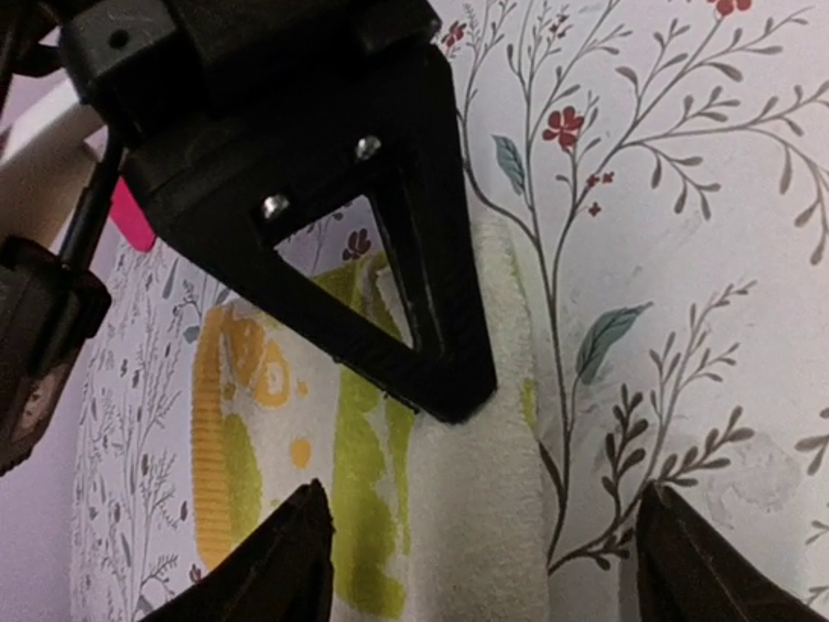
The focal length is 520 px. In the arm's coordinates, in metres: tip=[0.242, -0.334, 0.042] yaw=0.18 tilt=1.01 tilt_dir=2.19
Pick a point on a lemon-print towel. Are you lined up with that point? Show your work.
Lemon-print towel: at (437, 511)
Going straight down, the gripper lands at: (549, 504)
Gap right in the image ~ -0.024 m
Gap up in the image ~ -0.002 m
Image right, in the arm's axes = (cos(yaw), sin(yaw)) = (cos(0.18), sin(0.18)) = (0.984, 0.179)
Image up, in the arm's axes = (-sin(yaw), cos(yaw)) = (-0.179, 0.984)
Move = gap right * image right + gap up * image up = -0.024 * (0.984, 0.179) + (-0.002) * (-0.179, 0.984) = (-0.023, -0.006) m
New position = tip + move = (0.242, -0.334) + (-0.023, -0.006) = (0.219, -0.340) m
Length of the move = sqrt((-0.023)**2 + (-0.006)**2) = 0.024 m
Lined up (within 0.02 m)? 0.024 >= 0.02, so no
